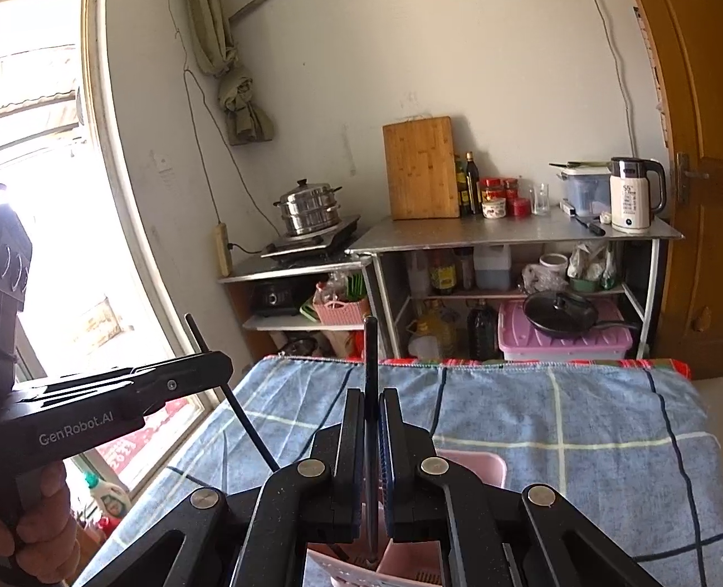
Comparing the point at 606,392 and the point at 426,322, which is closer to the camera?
the point at 606,392

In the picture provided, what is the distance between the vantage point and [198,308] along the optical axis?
1350mm

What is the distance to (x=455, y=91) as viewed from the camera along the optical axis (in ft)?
4.042

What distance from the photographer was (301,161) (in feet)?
5.271

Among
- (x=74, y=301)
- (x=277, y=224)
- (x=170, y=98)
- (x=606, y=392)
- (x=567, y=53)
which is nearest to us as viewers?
(x=606, y=392)

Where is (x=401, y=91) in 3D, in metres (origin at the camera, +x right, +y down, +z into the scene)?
(0.171, -0.888, 1.311)

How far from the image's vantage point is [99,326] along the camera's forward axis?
3.046 metres

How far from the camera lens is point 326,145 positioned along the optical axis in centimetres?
153.3

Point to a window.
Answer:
(36, 163)

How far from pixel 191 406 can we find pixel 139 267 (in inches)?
29.63

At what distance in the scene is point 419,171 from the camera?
138.6 centimetres

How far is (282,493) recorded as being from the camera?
6.5 cm

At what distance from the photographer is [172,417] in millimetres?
1524

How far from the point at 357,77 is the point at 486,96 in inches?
22.75

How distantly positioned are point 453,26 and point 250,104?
103.8cm

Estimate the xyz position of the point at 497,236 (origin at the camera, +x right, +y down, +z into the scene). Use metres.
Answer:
(0.443, -0.189, 1.052)

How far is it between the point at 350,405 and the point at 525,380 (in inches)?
16.68

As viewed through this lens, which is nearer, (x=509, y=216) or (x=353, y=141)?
(x=509, y=216)
